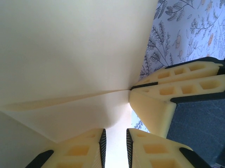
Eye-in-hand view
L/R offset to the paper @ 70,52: Left by 2.3 cm.
